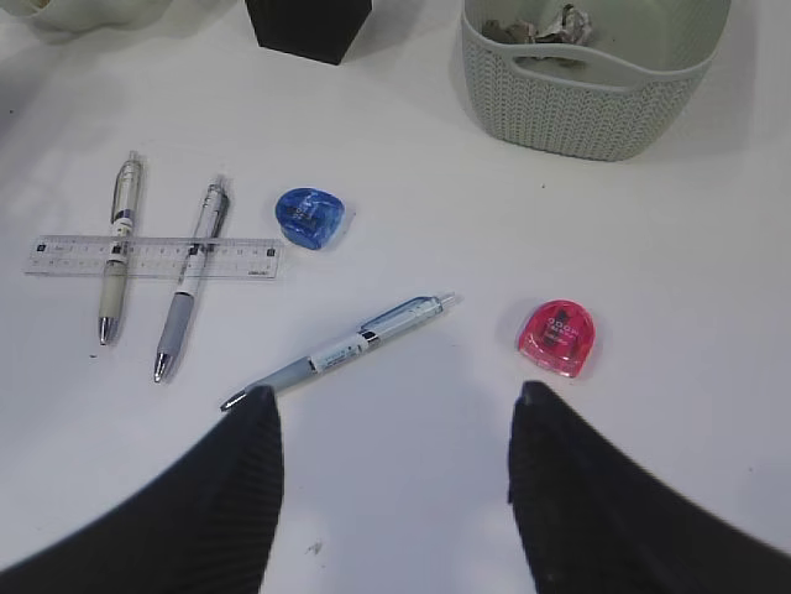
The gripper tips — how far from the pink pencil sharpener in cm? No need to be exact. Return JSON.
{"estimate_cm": 24}
